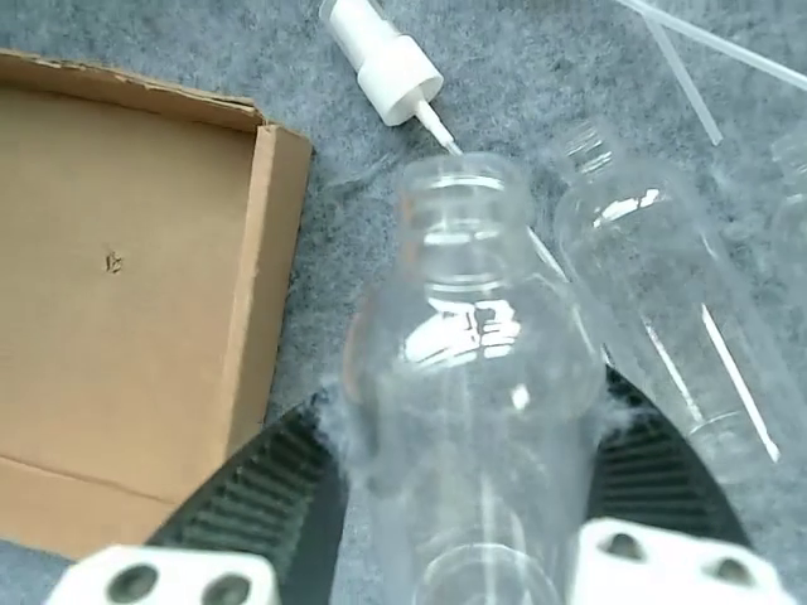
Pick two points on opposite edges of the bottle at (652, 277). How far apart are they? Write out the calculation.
Real size ≈ 13.1 cm
Endpoints: (573, 130), (759, 477)
Size in pixels = √((759 − 573)² + (477 − 130)²) = 394 px
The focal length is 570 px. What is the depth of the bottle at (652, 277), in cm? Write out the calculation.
Depth = focal length × real size ÷ size in pixels = 570 × 13.1 ÷ 394 = 19.0 cm
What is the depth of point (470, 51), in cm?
18.5
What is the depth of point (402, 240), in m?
0.20
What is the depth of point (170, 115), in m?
0.20
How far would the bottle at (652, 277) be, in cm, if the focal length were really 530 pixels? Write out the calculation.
Depth = focal length × real size ÷ size in pixels = 530 × 13.1 ÷ 394 = 17.6 cm
